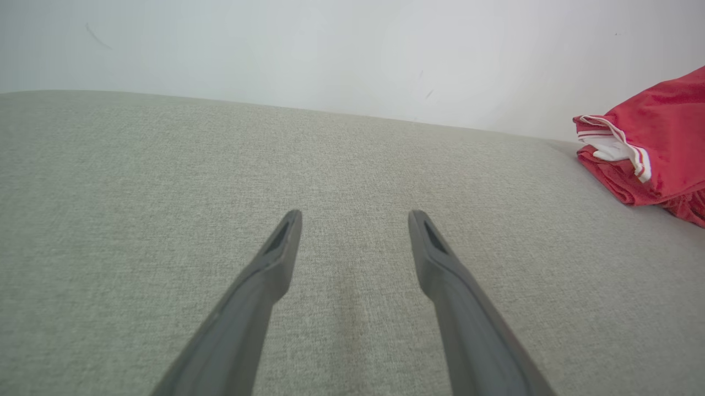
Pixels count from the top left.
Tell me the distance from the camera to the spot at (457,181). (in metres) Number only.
0.256
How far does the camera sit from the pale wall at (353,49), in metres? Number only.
0.456
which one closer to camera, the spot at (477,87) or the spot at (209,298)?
spot at (209,298)
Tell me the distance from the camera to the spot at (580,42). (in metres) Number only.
0.523
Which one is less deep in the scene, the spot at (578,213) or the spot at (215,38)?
spot at (578,213)
